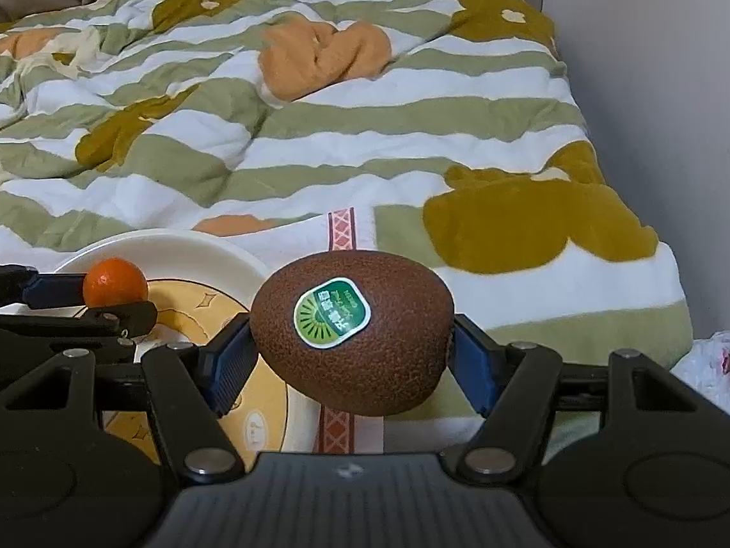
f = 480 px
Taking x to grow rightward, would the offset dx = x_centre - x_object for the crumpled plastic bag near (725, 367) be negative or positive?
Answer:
Negative
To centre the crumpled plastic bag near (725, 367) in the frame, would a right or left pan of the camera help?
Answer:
Right
